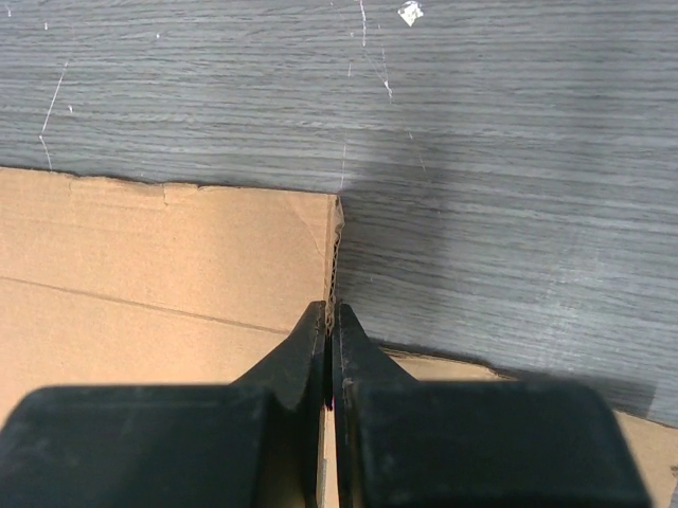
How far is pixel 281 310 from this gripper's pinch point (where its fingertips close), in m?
0.036

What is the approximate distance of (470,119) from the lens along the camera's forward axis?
0.141m

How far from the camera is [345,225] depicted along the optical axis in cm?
16.3

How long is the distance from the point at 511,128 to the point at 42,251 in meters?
0.222

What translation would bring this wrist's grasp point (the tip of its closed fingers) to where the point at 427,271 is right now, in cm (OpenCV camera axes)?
(3.8, -1.3, 0.9)

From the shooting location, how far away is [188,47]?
0.164 metres

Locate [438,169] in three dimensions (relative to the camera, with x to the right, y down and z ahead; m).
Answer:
(0.037, -0.032, 0.148)

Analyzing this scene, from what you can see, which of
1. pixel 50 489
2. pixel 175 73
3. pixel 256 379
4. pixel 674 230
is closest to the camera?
pixel 50 489

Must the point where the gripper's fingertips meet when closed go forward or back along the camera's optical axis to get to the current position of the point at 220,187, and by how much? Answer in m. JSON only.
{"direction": "forward", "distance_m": 0.025}

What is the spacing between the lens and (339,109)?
6.02 inches

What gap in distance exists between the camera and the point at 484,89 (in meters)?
0.138

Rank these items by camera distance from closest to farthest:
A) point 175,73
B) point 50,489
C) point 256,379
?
point 50,489, point 256,379, point 175,73

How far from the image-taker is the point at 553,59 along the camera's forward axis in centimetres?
13.0

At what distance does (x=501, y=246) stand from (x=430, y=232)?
0.083 ft

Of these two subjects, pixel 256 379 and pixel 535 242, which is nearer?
pixel 256 379

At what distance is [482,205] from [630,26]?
66 mm

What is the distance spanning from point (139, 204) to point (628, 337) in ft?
0.662

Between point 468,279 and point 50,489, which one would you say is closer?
point 50,489

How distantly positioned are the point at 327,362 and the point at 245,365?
0.098 m

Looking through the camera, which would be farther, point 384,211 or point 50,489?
point 384,211

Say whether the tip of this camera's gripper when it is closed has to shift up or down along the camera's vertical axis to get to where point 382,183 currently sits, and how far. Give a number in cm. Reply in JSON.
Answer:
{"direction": "up", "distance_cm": 4.6}

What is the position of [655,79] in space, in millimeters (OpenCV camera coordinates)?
(97, -54, 124)

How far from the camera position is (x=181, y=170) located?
178 millimetres

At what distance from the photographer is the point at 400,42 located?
141mm

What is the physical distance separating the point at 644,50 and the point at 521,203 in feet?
0.181

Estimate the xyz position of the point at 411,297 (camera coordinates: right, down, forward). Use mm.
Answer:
(30, 15, 162)

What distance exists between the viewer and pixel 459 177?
0.147 m
